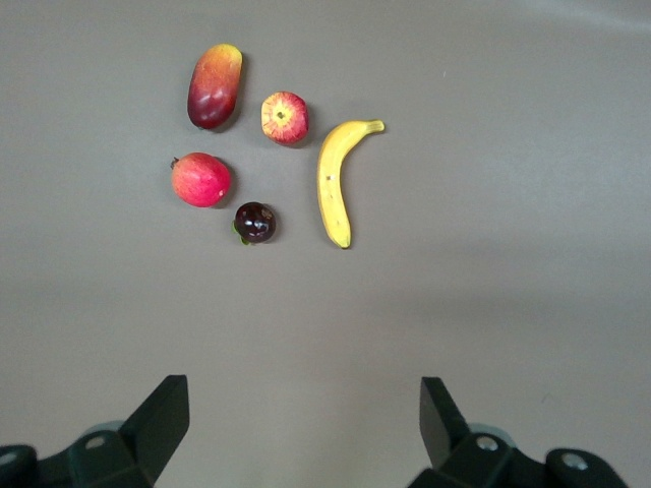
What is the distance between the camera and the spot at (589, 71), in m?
approximately 0.560 m
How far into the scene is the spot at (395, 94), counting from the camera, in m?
approximately 0.578 m
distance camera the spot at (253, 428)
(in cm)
approximately 65.6 cm
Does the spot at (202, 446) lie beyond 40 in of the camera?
nope
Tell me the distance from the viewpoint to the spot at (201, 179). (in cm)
approximately 54.3 cm
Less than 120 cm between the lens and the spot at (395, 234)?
yep
